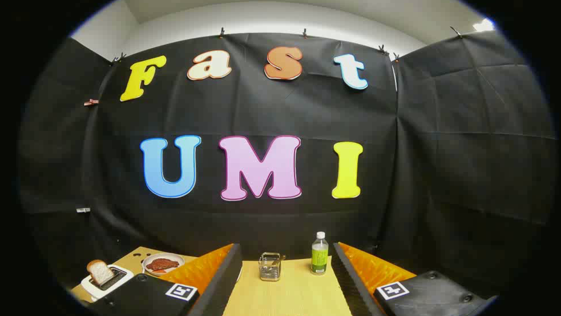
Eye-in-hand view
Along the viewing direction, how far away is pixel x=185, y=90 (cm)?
It's 79.5 centimeters away.
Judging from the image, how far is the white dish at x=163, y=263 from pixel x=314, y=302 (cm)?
I'd say 61.9 centimeters.
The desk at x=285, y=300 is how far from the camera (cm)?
Estimated at 41.1 centimeters.
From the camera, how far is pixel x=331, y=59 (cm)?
Roughly 90.8 centimeters from the viewpoint.
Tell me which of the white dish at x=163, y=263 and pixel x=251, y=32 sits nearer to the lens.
The white dish at x=163, y=263, it seems.
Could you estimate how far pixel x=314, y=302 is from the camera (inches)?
The depth is 15.5 inches.
